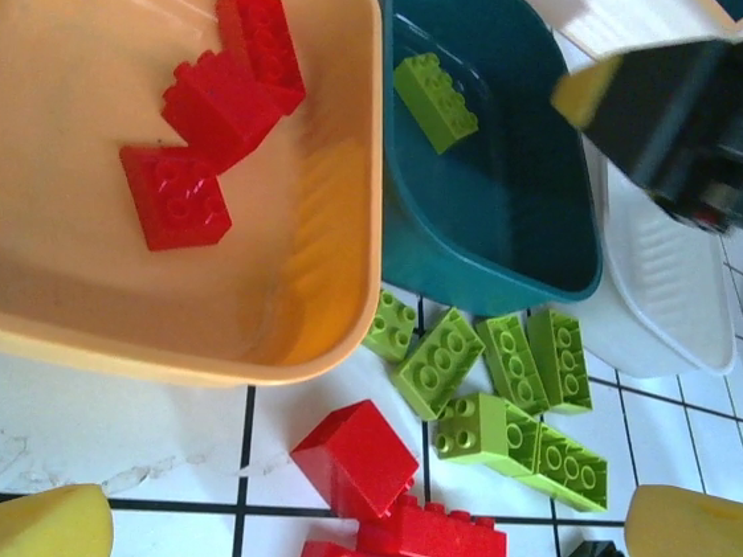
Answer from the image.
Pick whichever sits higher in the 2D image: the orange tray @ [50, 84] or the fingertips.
the orange tray @ [50, 84]
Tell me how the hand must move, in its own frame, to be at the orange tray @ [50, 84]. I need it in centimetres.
left: 13.3, up: 6.4, forward: 17.2
